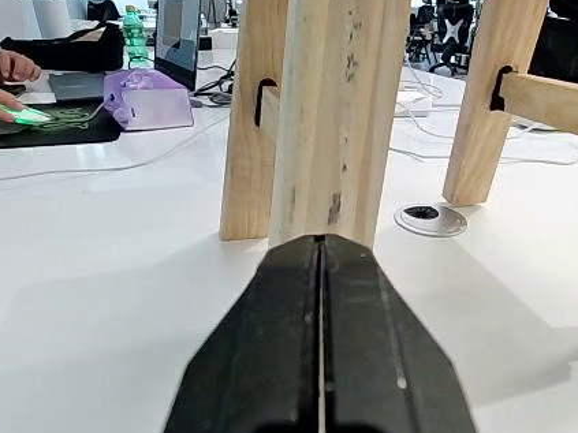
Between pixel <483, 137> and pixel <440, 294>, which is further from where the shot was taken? pixel <483, 137>
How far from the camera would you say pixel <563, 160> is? approx. 47.9 centimetres
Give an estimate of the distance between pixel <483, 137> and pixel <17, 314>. approx. 33.8 centimetres
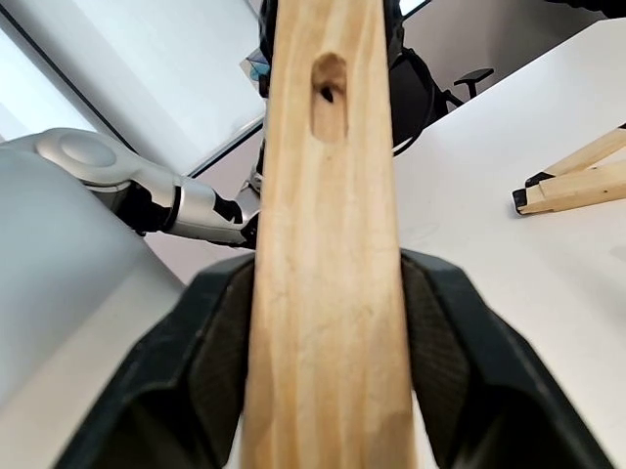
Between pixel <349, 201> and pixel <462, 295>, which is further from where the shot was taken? pixel <349, 201>
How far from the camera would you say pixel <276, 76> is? approx. 9.8 centimetres
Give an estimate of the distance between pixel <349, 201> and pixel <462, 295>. approx. 3.9 centimetres
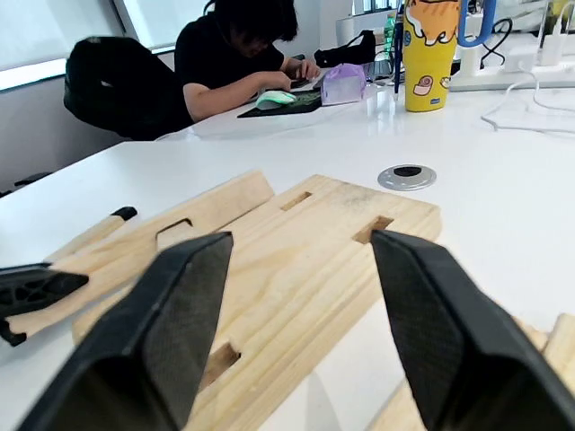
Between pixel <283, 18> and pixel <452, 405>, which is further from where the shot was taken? pixel <283, 18>
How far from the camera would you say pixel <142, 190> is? approx. 43.7 centimetres
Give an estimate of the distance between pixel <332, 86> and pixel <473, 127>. approx. 36.6 centimetres
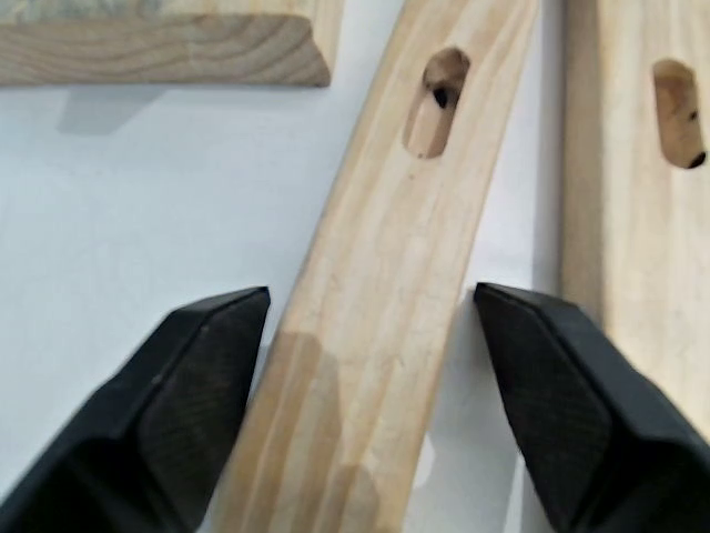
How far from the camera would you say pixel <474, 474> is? approx. 8.5 centimetres
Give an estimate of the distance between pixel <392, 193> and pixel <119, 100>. approx. 10.6 centimetres
